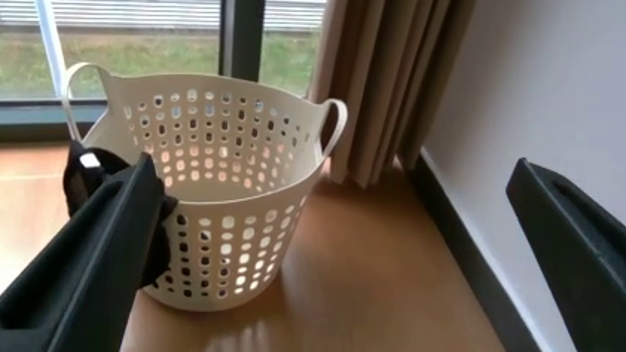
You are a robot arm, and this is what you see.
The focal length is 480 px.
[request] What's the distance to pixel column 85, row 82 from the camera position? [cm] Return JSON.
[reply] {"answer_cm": 120.2}
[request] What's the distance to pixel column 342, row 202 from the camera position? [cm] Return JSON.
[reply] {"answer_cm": 117.1}
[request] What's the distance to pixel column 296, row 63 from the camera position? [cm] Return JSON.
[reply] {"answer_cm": 126.1}
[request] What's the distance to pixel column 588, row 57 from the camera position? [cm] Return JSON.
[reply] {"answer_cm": 74.2}
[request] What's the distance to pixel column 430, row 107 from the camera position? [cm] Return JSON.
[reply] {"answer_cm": 113.6}
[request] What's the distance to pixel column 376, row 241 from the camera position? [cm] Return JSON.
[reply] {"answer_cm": 109.3}
